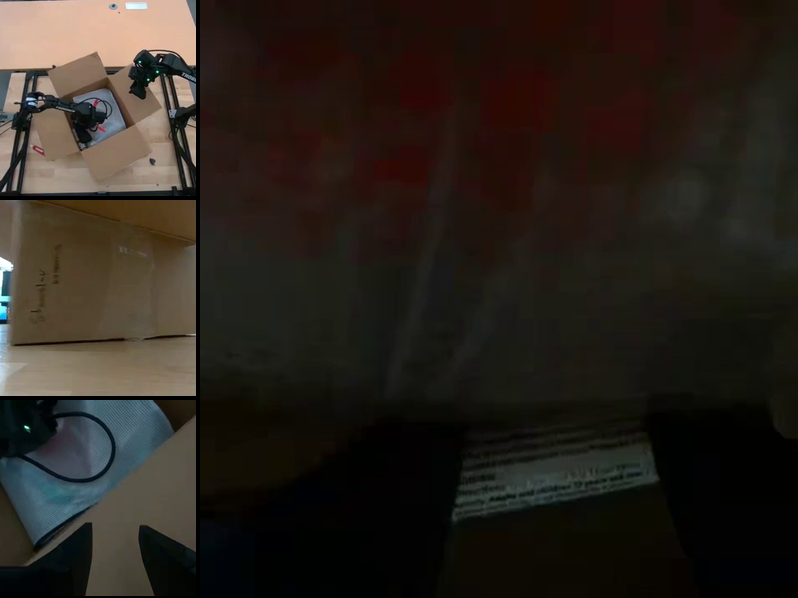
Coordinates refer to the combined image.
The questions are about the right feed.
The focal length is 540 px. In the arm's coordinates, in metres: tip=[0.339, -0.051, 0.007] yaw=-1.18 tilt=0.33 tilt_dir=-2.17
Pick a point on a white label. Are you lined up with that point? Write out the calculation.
White label: pixel (547, 469)
Going straight down, the gripper lands at: (560, 397)
Offset right in the picture ≈ -0.005 m
Offset up in the picture ≈ -0.007 m
Picture right, in the arm's axes = (cos(yaw), sin(yaw)) = (cos(-1.18), sin(-1.18)) = (0.381, -0.925)
Picture up, in the arm's axes = (-sin(yaw), cos(yaw)) = (0.925, 0.381)
Move = offset right × picture right + offset up × picture up = -0.005 × (0.381, -0.925) + (-0.007) × (0.925, 0.381) = (-0.008, 0.002) m
New position = tip + move = (0.339, -0.051) + (-0.008, 0.002) = (0.331, -0.049) m
Distance to move = √((-0.008)² + 0.002²) = 0.008 m
Lined up (within 0.02 m)? 0.008 < 0.02, so yes
